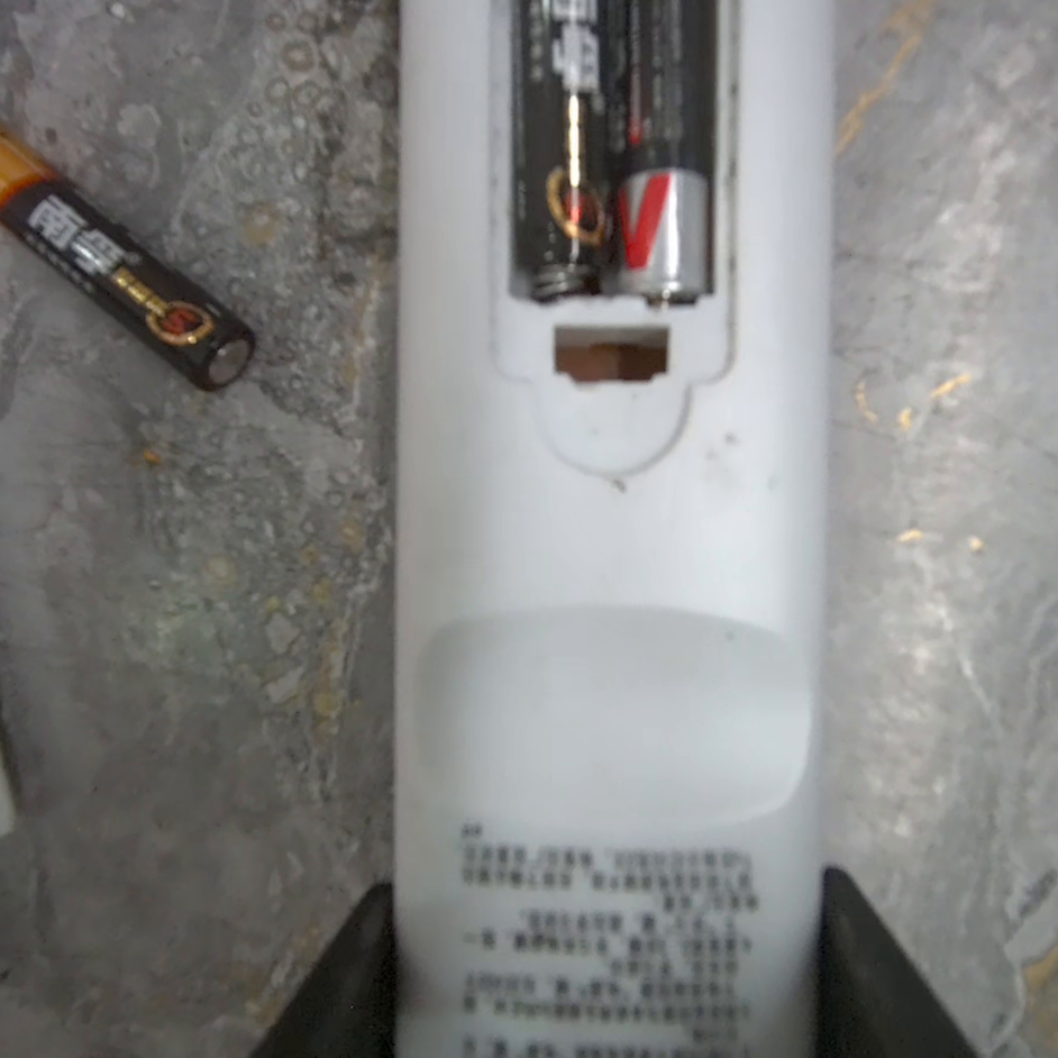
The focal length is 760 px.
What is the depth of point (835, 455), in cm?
10.0
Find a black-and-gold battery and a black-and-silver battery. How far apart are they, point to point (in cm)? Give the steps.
Black-and-gold battery: at (561, 61), depth ≈ 7.9 cm
Black-and-silver battery: at (665, 87), depth ≈ 7.9 cm
Difference across the image ≈ 1.1 cm
Depth difference = 7.9 - 7.9 = 0.0 cm
Distance = √(difference across the image² + depth difference²) = √(1.1² + 0.0²) = 1.1 cm
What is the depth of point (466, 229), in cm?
7.9
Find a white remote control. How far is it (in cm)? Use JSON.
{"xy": [609, 611], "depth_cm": 7.8}
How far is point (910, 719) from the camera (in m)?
0.102
